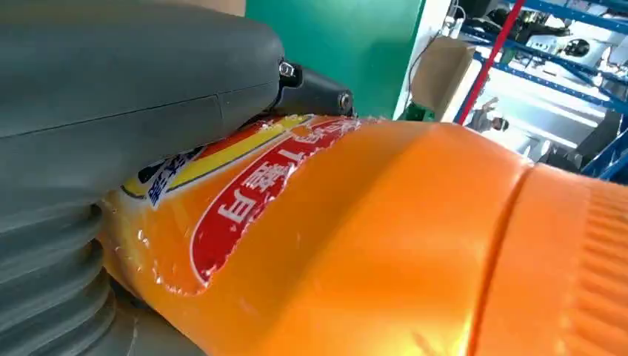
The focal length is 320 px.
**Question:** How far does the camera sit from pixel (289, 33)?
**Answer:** 0.394 metres

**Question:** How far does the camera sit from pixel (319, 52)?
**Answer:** 0.475 metres

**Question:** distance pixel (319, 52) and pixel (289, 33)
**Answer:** 0.089 metres

